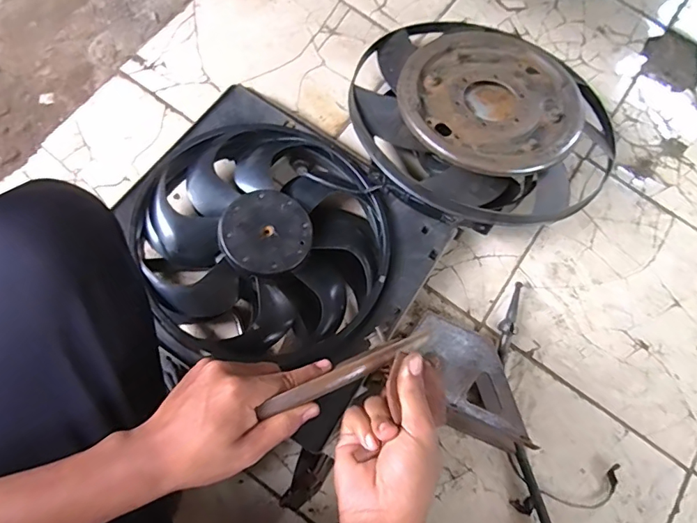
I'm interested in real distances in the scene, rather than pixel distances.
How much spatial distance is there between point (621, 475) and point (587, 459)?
0.057 metres

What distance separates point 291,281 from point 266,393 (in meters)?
0.367

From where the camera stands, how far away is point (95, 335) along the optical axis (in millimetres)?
369

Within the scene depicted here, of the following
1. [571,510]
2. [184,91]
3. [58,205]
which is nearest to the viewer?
[58,205]

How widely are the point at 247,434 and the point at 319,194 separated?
1.535 feet

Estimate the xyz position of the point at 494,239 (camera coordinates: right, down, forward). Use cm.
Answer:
(25.8, -3.9, 83.3)

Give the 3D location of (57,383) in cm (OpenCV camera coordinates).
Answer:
(-22.1, 9.3, 35.7)

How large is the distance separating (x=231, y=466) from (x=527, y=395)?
562 millimetres

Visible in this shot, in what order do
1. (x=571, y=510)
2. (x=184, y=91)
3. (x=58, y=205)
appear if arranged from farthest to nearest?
(x=184, y=91) > (x=571, y=510) > (x=58, y=205)

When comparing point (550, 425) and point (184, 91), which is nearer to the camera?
point (550, 425)

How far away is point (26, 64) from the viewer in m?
0.840

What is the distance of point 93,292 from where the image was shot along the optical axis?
368mm

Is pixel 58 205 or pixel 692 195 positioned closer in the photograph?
pixel 58 205

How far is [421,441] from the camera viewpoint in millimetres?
364

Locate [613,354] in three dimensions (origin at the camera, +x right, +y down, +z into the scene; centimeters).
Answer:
(44.5, 15.6, 79.1)

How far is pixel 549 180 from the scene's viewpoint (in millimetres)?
718

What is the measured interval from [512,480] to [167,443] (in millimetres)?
581

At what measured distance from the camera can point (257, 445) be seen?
14.21 inches

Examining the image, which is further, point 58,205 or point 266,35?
point 266,35

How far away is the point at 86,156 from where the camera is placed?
2.666 feet

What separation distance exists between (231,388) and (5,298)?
0.583 ft

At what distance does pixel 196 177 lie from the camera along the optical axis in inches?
28.53

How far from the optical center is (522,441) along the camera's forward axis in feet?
2.192
